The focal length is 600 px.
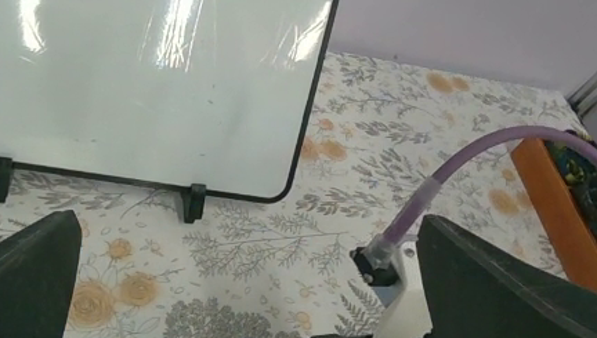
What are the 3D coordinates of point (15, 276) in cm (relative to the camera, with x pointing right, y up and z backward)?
(-5.2, -2.0, -10.7)

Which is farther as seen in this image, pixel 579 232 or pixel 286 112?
pixel 579 232

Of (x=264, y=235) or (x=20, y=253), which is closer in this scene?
(x=20, y=253)

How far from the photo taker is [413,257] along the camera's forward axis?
33.4 cm

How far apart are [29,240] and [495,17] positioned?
2.612 ft

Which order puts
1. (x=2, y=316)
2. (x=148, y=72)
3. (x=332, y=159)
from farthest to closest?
(x=332, y=159) > (x=148, y=72) > (x=2, y=316)

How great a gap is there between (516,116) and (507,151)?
93 millimetres

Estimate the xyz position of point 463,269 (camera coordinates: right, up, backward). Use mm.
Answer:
(33, -20, -122)

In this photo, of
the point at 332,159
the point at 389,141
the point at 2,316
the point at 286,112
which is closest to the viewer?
the point at 2,316

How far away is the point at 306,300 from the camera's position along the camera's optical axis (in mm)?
525

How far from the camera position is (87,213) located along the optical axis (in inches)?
19.28

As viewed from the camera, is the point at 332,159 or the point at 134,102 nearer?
the point at 134,102

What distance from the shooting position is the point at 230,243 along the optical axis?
0.53m

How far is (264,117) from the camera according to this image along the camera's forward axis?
1.703 feet

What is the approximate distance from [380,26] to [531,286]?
71.7 centimetres

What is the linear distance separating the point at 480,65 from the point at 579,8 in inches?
5.84

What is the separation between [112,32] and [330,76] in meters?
0.35

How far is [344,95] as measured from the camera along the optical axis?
735 mm

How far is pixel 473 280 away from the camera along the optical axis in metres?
0.12

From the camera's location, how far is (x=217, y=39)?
19.10 inches

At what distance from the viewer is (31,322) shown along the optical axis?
114 mm

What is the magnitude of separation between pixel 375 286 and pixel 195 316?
19.2 cm

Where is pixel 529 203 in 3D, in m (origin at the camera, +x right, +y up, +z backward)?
(0.281, -0.042, -0.745)
